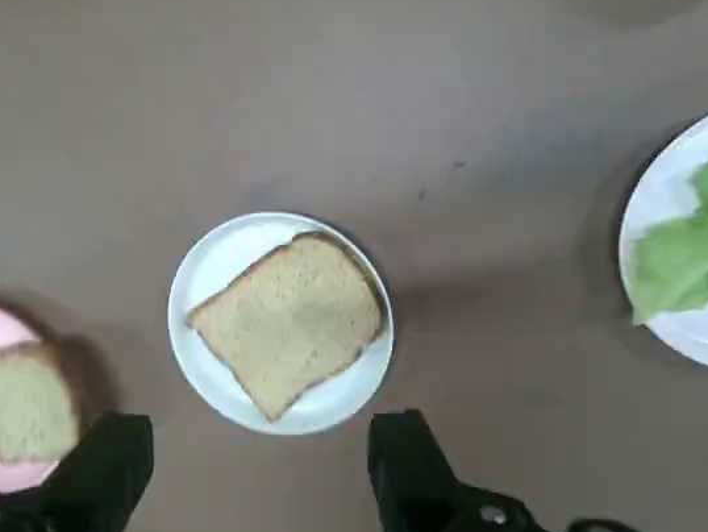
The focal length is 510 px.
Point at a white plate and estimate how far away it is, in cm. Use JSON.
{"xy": [223, 254], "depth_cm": 41.6}
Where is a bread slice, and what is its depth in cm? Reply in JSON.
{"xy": [299, 315], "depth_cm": 39.4}
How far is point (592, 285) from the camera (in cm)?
36.4
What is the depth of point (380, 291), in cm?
38.5
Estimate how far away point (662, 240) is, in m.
0.336
